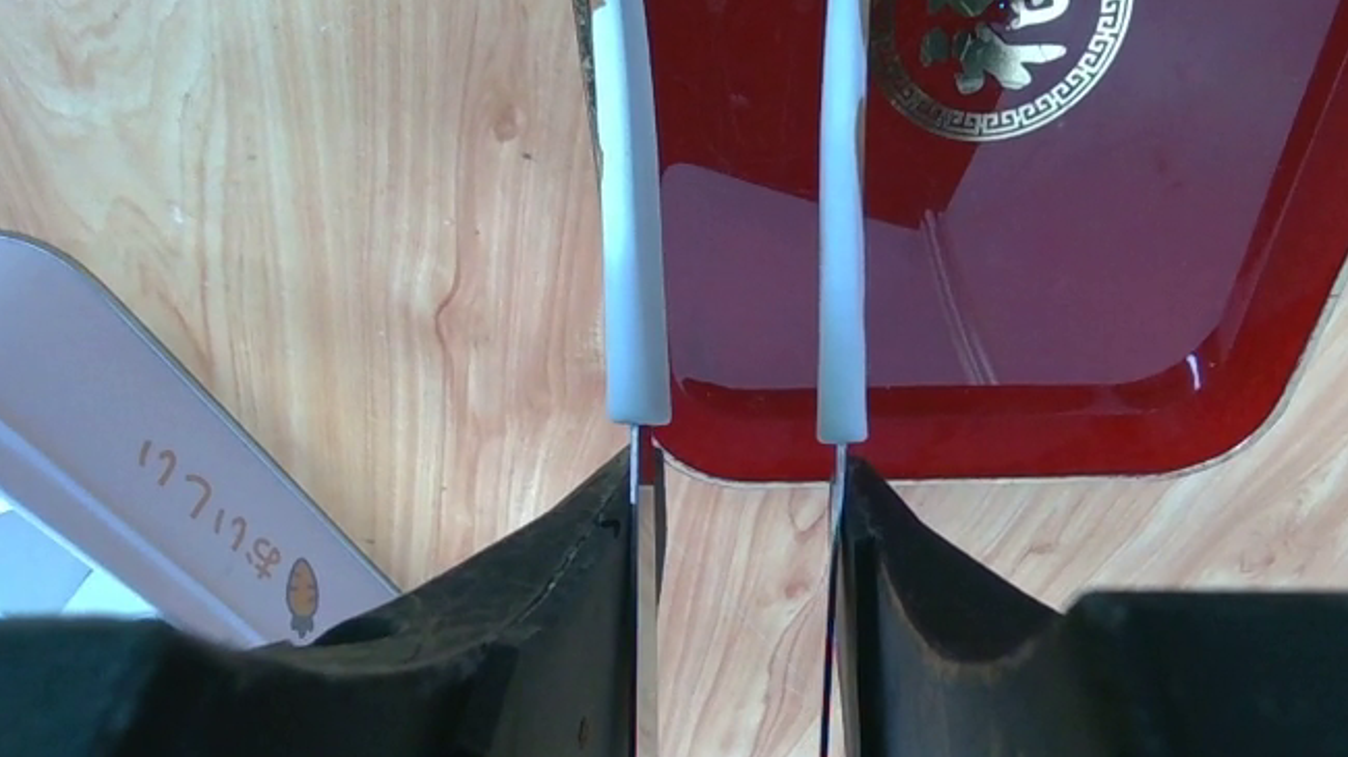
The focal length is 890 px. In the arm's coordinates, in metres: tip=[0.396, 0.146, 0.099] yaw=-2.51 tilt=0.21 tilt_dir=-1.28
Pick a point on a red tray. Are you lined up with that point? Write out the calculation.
Red tray: at (1133, 137)
Where the gripper would land: (732, 220)
Offset right in the image: about 0.092 m
Offset up in the image: about 0.018 m
Image right, in the arm's axes = (cos(yaw), sin(yaw)) = (cos(-2.51), sin(-2.51)) = (-0.807, -0.590)
Image up, in the arm's axes = (-sin(yaw), cos(yaw)) = (0.590, -0.807)
Move = offset right * image right + offset up * image up = 0.092 * (-0.807, -0.590) + 0.018 * (0.590, -0.807) = (-0.064, -0.069) m
New position = tip + move = (0.396, 0.146) + (-0.064, -0.069) = (0.332, 0.077) m
Length of the move = sqrt((-0.064)^2 + (-0.069)^2) = 0.094 m
Lined up (within 0.02 m)? 0.094 >= 0.02, so no
